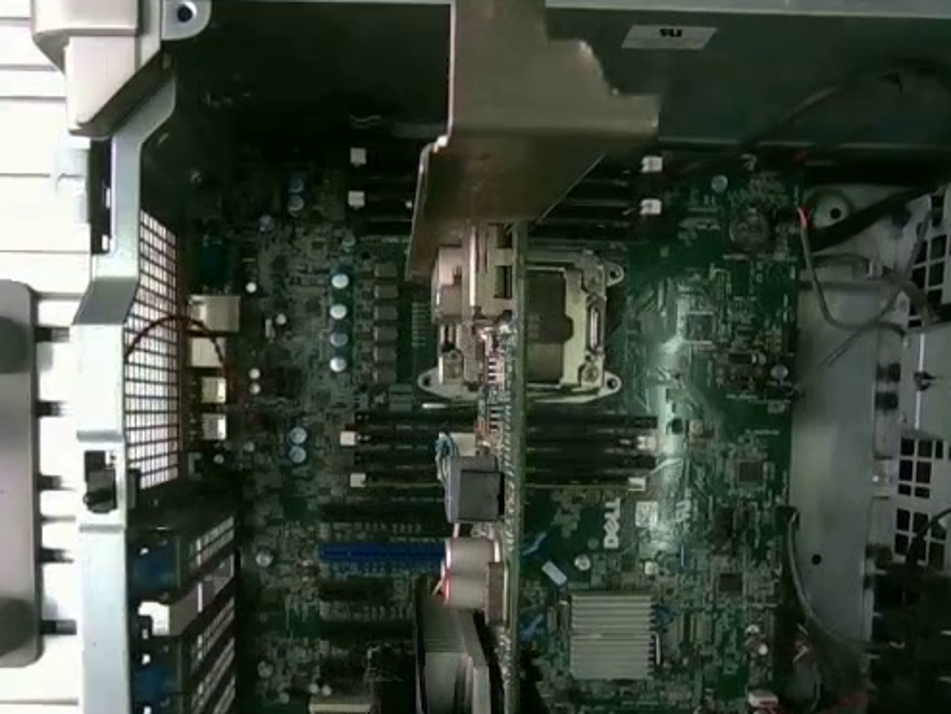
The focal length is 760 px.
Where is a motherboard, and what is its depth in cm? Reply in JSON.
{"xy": [332, 407], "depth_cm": 38.7}
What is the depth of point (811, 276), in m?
0.369
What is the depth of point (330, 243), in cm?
38.1
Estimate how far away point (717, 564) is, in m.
0.396
